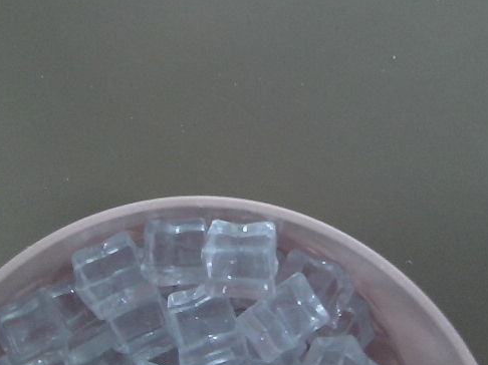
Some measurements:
**Does the width of the ice at 239,252 exceed 1 centimetre?**
yes

**Where along the depth axis is the ice at 239,252, counting from the camera? A rough figure will do. Say it as you would aloud.**
sixteen centimetres

